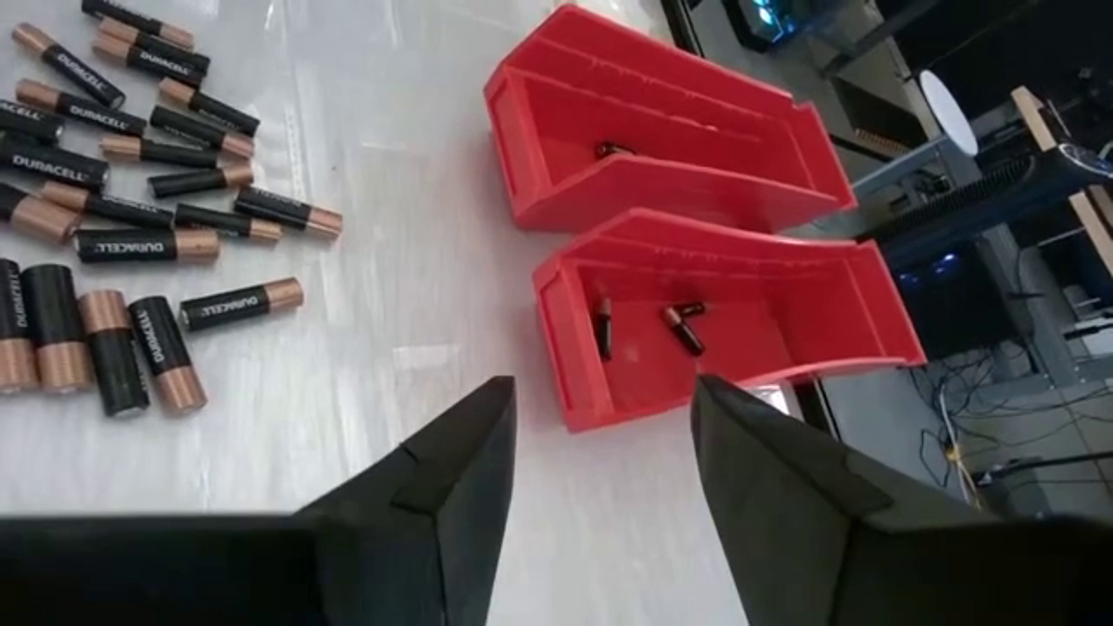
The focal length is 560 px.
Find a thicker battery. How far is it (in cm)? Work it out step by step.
Location: (110, 339)
Endpoints: (98, 290), (129, 416)
Apparent span = √((129 − 98)² + (416 − 290)²) = 130 px
Real span ≈ 5.1 cm
Depth = focal length × real span / apparent span = 560 × 5.1 / 130 = 22.0 cm
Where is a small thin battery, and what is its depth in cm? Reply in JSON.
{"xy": [211, 312], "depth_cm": 23.7}
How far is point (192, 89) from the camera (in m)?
0.272
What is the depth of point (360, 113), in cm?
33.6
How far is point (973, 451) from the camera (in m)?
3.106
